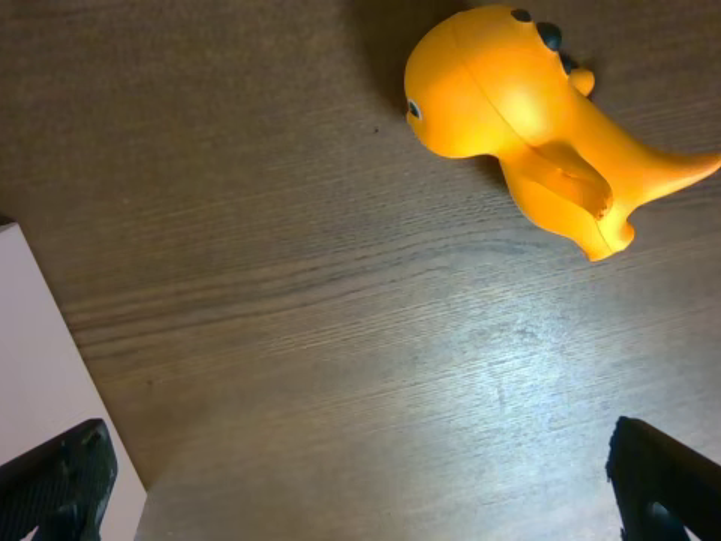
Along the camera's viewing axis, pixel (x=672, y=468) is 7.7cm out.
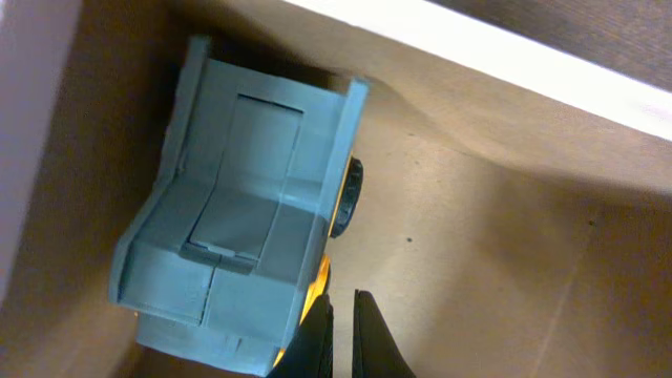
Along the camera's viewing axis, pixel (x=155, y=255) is 7.6cm out.
